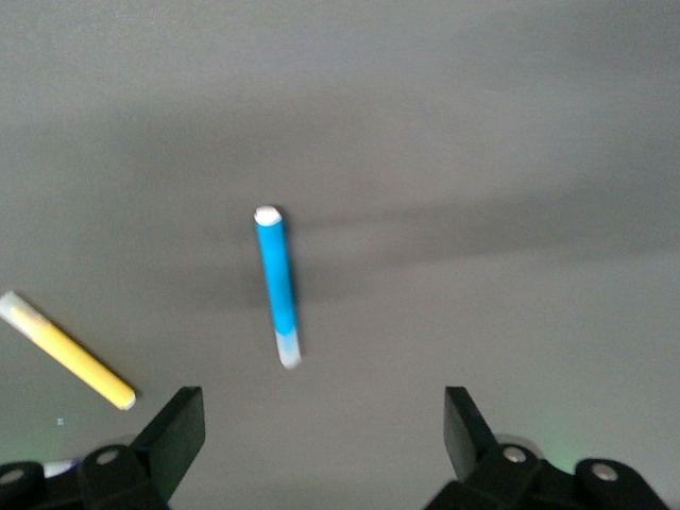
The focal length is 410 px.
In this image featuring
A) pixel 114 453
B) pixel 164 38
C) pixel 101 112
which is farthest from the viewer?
pixel 101 112

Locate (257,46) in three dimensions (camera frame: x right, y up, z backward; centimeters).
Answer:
(-4.1, 10.1, -19.7)

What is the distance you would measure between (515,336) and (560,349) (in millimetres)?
39

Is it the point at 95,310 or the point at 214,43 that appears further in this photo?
the point at 95,310

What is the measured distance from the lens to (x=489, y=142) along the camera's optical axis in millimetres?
221

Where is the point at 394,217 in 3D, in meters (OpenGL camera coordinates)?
(0.031, 0.024, -0.249)

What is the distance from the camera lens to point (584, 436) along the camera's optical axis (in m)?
0.374

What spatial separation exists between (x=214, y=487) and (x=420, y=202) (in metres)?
0.392

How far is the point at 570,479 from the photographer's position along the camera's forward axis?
0.333ft

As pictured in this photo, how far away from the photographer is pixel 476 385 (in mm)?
335

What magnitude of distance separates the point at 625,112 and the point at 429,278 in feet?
0.462

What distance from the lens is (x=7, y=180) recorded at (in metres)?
0.240

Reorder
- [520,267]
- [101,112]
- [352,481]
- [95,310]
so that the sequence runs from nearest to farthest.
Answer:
[101,112]
[520,267]
[95,310]
[352,481]

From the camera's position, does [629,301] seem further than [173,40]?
Yes

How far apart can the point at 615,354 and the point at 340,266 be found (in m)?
0.225

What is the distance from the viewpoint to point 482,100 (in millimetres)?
208

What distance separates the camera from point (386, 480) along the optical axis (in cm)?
42.6

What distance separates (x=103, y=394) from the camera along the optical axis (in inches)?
13.97

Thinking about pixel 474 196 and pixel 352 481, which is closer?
pixel 474 196

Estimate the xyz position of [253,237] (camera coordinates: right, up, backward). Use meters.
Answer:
(-0.056, 0.012, -0.259)

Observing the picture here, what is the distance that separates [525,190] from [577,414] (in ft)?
0.770

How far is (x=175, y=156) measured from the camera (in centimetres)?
22.9
